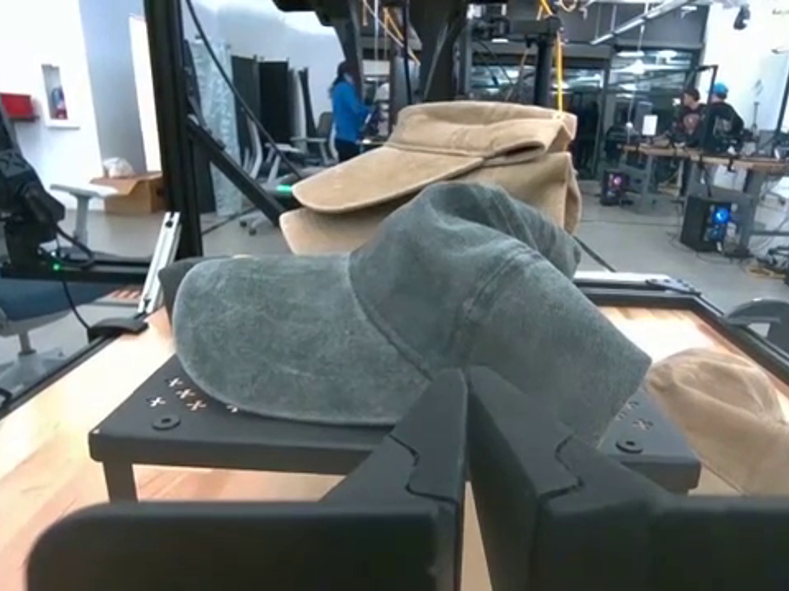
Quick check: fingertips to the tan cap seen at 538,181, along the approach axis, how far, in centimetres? Approx. 20.2 cm.
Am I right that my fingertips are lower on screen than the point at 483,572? No.
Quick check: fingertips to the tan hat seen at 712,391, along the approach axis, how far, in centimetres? Approx. 24.9 cm.
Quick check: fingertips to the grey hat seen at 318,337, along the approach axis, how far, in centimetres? Approx. 9.8 cm.
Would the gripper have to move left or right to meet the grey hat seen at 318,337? Going by the photo, left.
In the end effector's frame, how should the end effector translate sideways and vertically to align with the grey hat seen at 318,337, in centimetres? The gripper should go 5.1 cm left and 3.3 cm down.
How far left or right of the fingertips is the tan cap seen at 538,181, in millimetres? Estimate: 55 mm right.
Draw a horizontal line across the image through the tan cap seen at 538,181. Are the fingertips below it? Yes.
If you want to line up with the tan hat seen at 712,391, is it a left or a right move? Looks like right.
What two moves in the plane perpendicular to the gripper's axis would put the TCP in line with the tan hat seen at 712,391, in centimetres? To line the gripper up with the tan hat seen at 712,391 in its own frame, it should move 20.8 cm right and 14.7 cm down.
